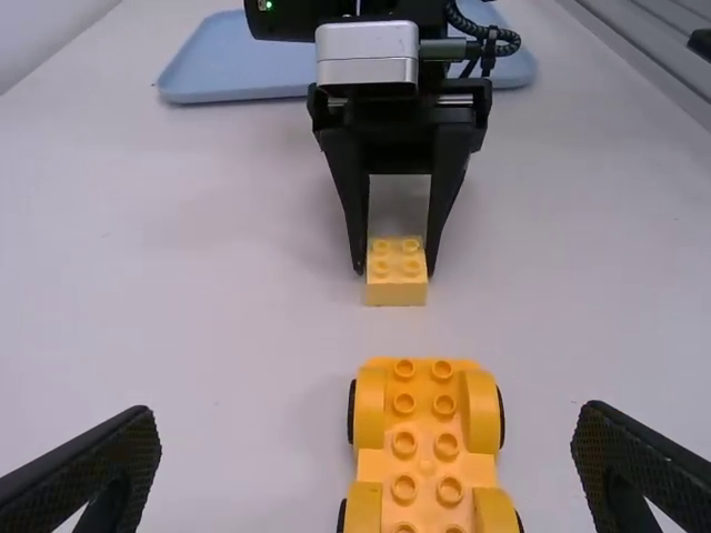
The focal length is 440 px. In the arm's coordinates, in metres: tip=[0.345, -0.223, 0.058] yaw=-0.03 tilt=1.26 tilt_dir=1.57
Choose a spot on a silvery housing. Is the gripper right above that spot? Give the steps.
Silvery housing: pixel (367, 56)
Going straight down, the gripper lands at: (387, 521)
Gap right in the picture ≈ 0.004 m
Gap up in the picture ≈ 0.139 m
Picture right, in the arm's axes = (cos(yaw), sin(yaw)) = (cos(-0.03), sin(-0.03)) = (1.000, -0.030)
Picture up, in the arm's axes = (-sin(yaw), cos(yaw)) = (0.030, 1.000)
Move = gap right × picture right + gap up × picture up = 0.004 × (1.000, -0.030) + 0.139 × (0.030, 1.000) = (0.008, 0.139) m
New position = tip + move = (0.345, -0.223) + (0.008, 0.139) = (0.353, -0.084) m
Distance to move = √(0.008² + 0.139²) = 0.139 m
Lined up (within 0.02 m)? 0.139 ≥ 0.02, so no
